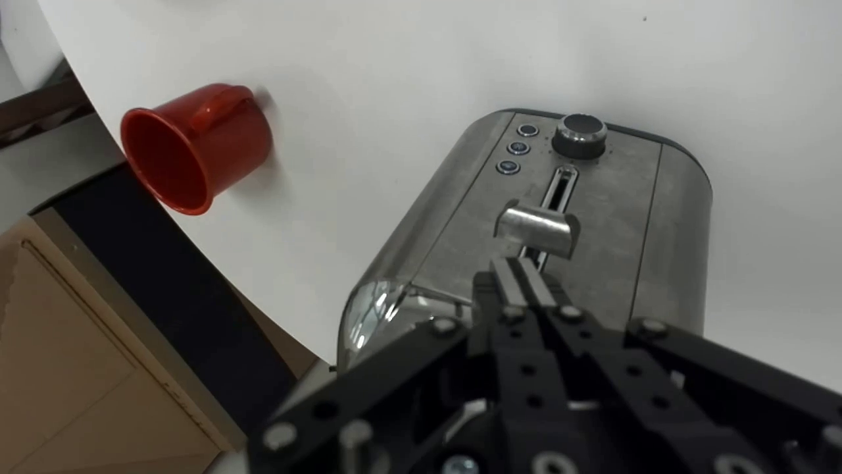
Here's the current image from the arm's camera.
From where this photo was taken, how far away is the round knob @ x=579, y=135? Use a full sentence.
The round knob @ x=579, y=135 appears at a camera distance of 24.8 centimetres.
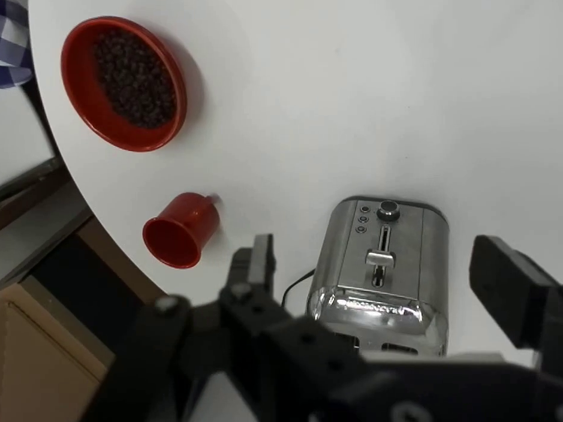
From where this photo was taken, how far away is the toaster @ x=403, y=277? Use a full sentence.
The toaster @ x=403, y=277 appears at a camera distance of 46.4 centimetres.
